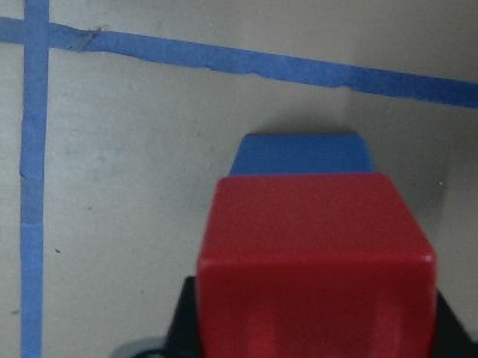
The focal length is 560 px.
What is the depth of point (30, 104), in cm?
22.5
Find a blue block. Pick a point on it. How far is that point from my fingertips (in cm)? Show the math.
Where the fingertips would meet: pixel (305, 304), depth ≈ 16.0 cm
Blue block: pixel (264, 152), depth ≈ 20.3 cm
Forward = object depth − fingertip depth = 20.3 − 16.0 = 4.3 cm
Right of the fingertips ≈ -1.2 cm
Down from the fingertips ≈ -4.0 cm
Straight-line distance = √(forward² + right² + down²) = √(4.3² + (-1.2)² + (-4.0)²) = 6.0 cm
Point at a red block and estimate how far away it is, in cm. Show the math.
Location: (316, 277)
Edges: (197, 282), (434, 282)
Size in pixels = 434 − 197 = 237 px
Actual size ≈ 5.3 cm
Depth = focal length × actual size / size in pixels = 560 × 5.3 / 237 = 12.5 cm
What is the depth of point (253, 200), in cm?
15.2
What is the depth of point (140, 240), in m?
0.239
